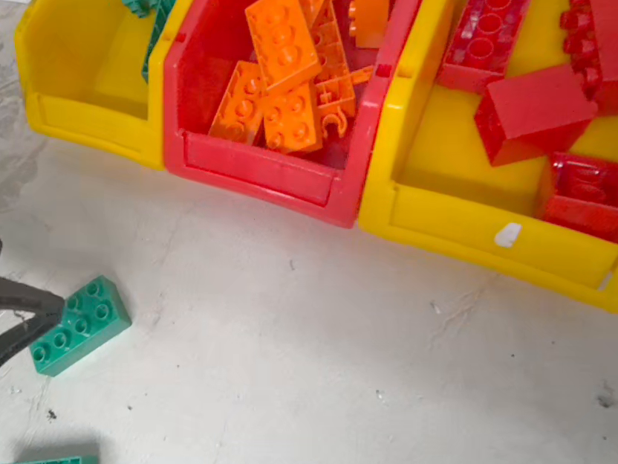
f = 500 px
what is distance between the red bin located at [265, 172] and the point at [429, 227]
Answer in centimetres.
8.8
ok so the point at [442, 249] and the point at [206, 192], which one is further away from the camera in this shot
point at [206, 192]
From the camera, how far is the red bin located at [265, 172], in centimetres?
29.0
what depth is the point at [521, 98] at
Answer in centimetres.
29.3
